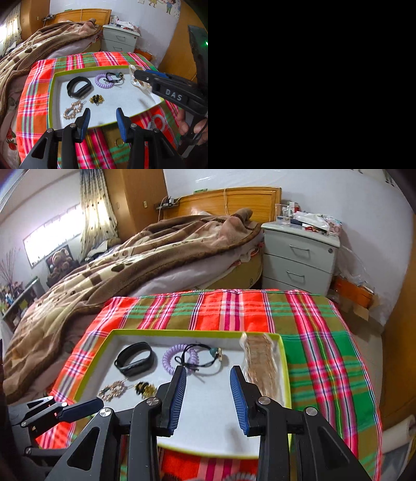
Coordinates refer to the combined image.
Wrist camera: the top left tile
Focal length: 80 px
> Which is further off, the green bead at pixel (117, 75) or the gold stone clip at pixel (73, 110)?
The green bead
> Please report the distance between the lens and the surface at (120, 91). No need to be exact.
21 centimeters
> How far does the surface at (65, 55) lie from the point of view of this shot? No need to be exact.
43 centimeters
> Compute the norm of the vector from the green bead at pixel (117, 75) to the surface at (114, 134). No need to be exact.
17 centimeters
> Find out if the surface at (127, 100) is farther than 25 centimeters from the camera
No
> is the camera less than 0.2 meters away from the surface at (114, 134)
Yes
